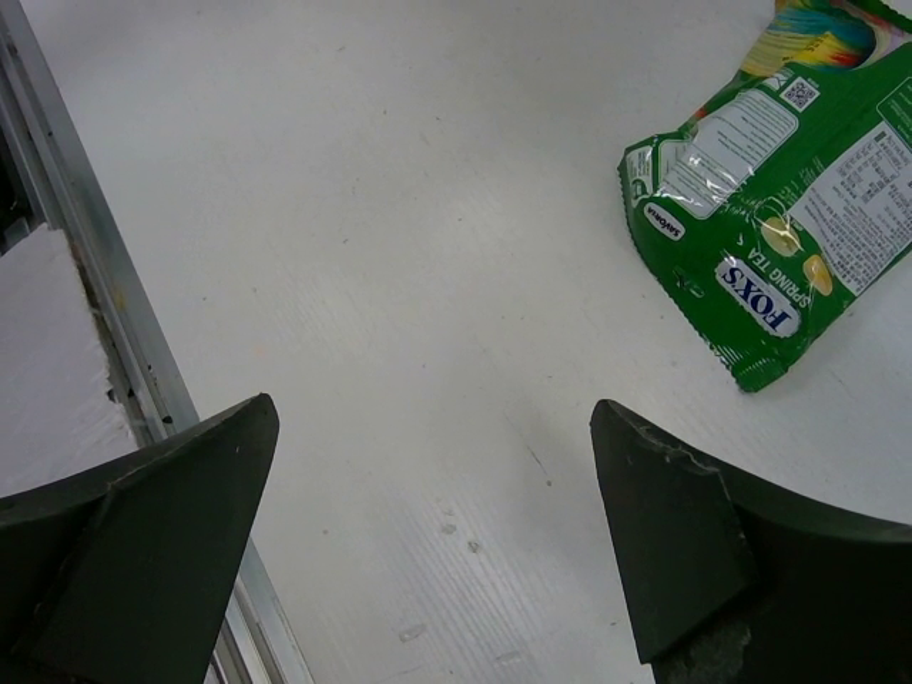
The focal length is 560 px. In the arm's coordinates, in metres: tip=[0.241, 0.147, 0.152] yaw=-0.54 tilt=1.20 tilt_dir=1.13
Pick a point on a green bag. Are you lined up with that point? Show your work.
Green bag: at (778, 242)
Where the gripper would land if lowered straight down: (515, 463)
Gap right in the image ≈ 0.123 m
Gap up in the image ≈ 0.088 m
Image right, in the arm's axes = (cos(yaw), sin(yaw)) = (cos(-0.54), sin(-0.54)) = (0.858, -0.514)
Image up, in the arm's axes = (-sin(yaw), cos(yaw)) = (0.514, 0.858)
Move = gap right * image right + gap up * image up = 0.123 * (0.858, -0.514) + 0.088 * (0.514, 0.858) = (0.151, 0.012) m
New position = tip + move = (0.241, 0.147) + (0.151, 0.012) = (0.392, 0.159) m
Length of the move = sqrt(0.151^2 + 0.012^2) = 0.151 m
Lined up (within 0.02 m)? 0.151 >= 0.02, so no
